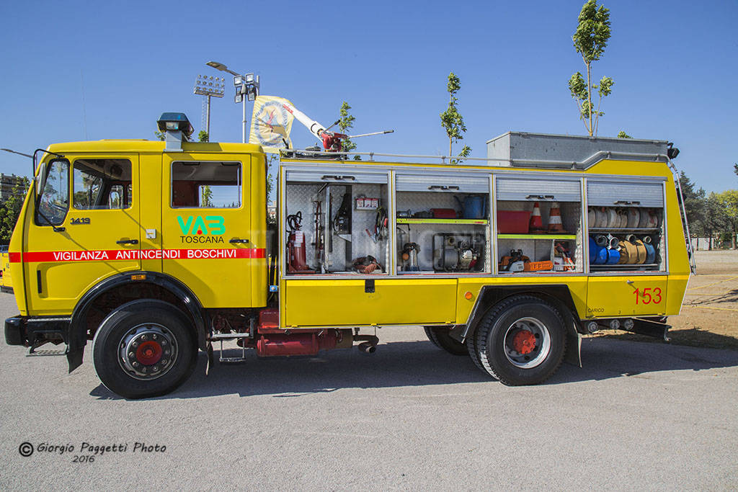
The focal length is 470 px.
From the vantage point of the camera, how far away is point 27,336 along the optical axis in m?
5.00

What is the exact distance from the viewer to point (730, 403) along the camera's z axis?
491 cm

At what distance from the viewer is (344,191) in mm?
5988

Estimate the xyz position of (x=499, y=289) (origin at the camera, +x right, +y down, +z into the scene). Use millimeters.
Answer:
(1613, 533, 5766)

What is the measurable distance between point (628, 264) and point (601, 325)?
2.89 feet

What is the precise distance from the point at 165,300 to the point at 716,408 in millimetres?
5972

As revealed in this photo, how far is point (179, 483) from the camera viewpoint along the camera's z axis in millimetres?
3232

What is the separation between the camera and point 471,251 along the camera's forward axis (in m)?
5.95

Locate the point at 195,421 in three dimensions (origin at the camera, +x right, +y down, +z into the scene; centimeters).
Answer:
(-162, 164, 438)

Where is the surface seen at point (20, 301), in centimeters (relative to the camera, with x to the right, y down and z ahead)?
(-369, 59, 495)

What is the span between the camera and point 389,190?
18.2 feet

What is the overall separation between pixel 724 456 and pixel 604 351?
3908mm

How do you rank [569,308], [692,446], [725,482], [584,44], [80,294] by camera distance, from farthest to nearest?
1. [584,44]
2. [569,308]
3. [80,294]
4. [692,446]
5. [725,482]

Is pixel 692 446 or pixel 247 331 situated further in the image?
pixel 247 331

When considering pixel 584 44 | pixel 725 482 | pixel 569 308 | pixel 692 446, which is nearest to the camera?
pixel 725 482

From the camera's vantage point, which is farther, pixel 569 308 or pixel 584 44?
pixel 584 44

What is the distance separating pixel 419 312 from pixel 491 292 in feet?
3.22

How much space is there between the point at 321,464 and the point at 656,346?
22.0 ft

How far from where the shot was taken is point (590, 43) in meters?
12.0

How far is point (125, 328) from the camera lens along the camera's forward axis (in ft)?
16.2

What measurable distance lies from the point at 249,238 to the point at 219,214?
1.37 feet

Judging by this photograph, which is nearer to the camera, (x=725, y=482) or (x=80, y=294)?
(x=725, y=482)

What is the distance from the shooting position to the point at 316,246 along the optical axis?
586 cm
